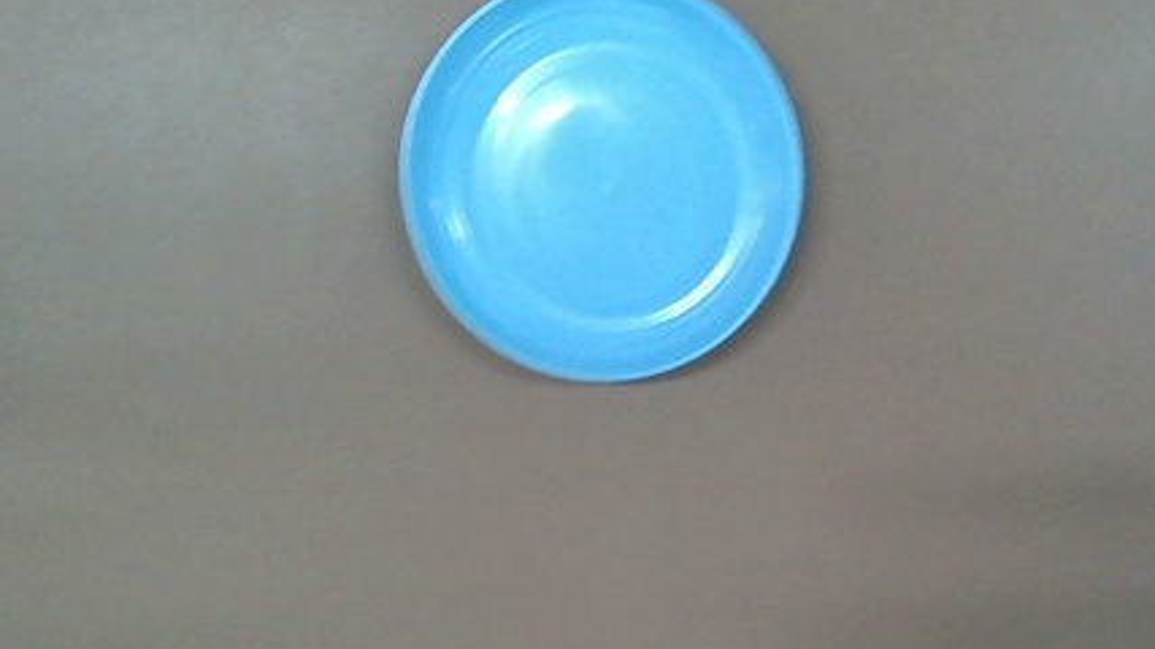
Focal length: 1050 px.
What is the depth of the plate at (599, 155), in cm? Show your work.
Actual span ≈ 20.2 cm
Opposite edges: (401, 174), (802, 174)
Span in the image = 802 - 401 = 401 px
Depth = focal length · actual span / span in the image = 1050 · 20.2 / 401 = 52.9 cm
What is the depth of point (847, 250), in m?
0.553
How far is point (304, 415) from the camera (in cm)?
57.5
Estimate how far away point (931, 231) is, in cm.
55.1
